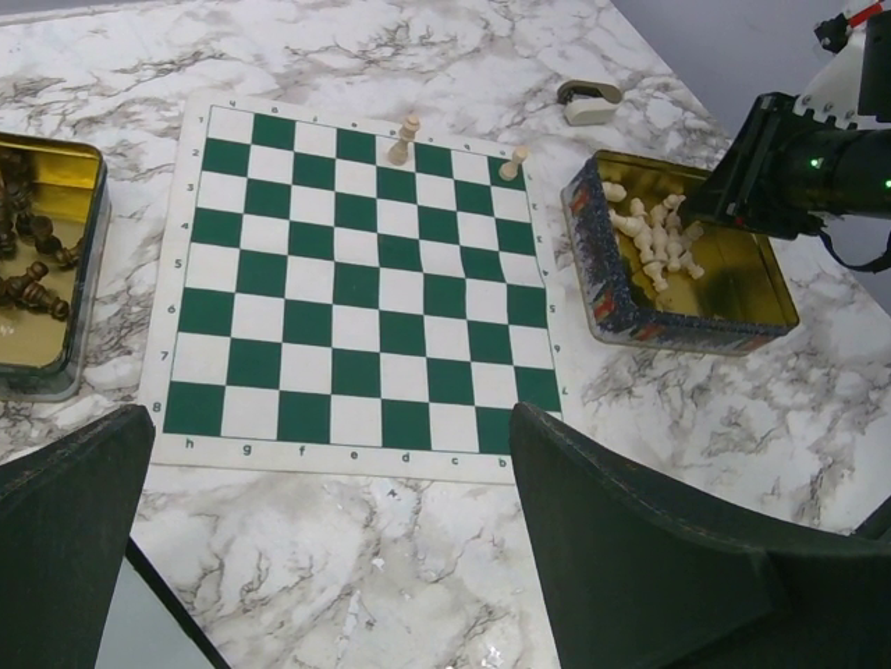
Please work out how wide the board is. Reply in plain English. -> Maybe 328 mm.
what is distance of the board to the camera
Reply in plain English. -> I'd estimate 469 mm.
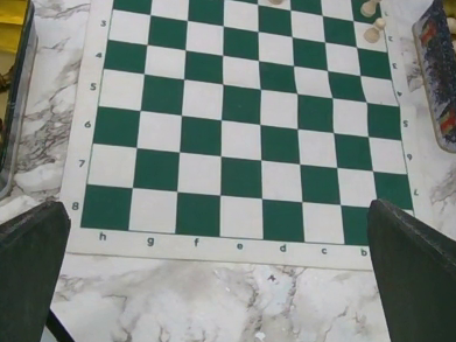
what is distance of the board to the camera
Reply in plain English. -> I'd estimate 460 mm.
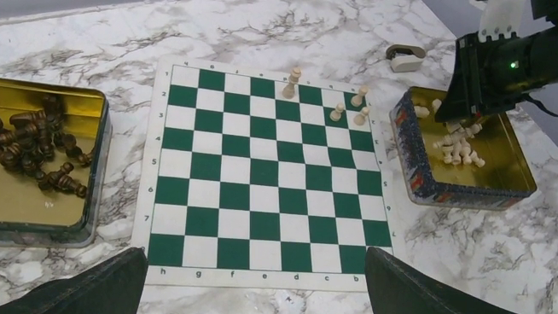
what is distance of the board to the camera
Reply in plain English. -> I'd estimate 453 mm.
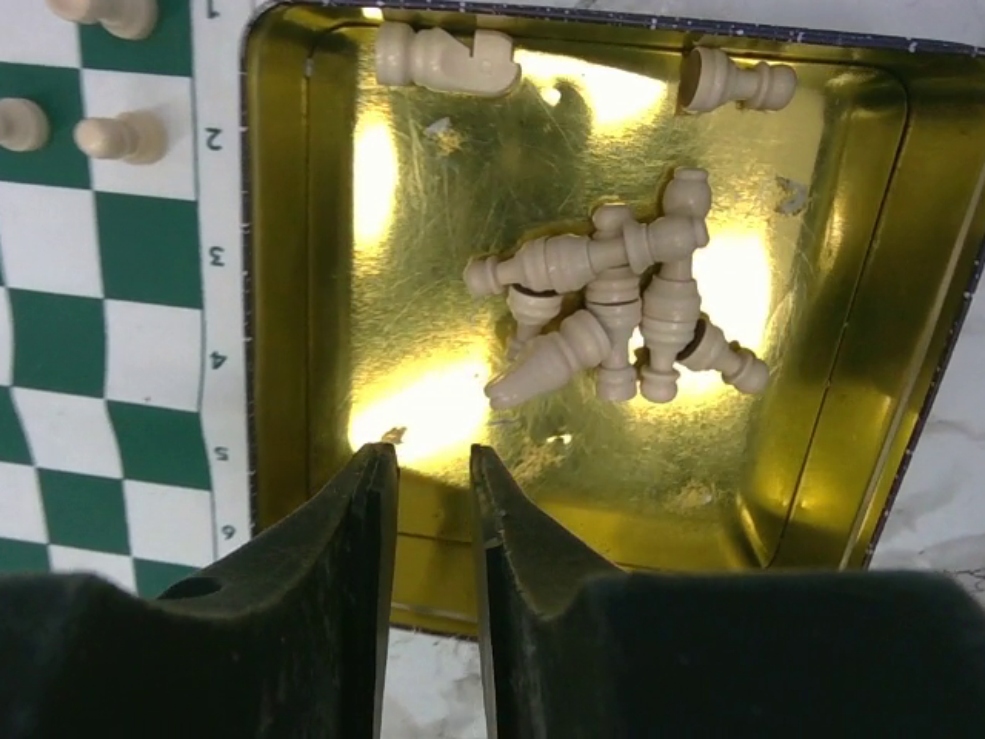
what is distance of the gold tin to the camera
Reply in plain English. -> I'd estimate 204 mm.
